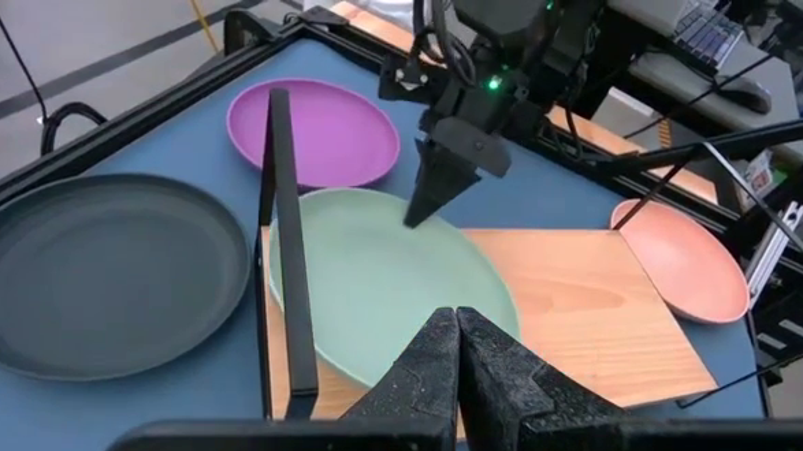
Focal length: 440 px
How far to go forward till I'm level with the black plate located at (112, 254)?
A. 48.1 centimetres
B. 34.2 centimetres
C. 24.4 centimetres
C
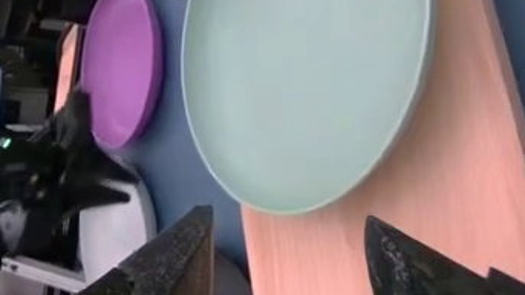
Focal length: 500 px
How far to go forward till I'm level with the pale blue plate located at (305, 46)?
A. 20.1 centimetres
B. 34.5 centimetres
A
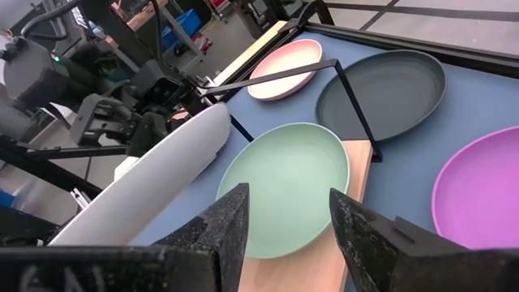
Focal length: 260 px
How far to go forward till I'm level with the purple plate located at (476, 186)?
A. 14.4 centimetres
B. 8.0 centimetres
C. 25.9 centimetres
A
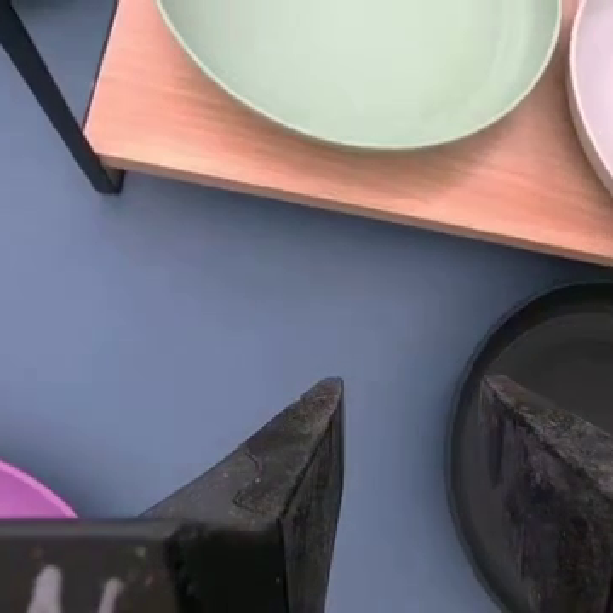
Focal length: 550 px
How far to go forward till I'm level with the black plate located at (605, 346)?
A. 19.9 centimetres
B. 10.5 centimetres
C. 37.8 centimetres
A
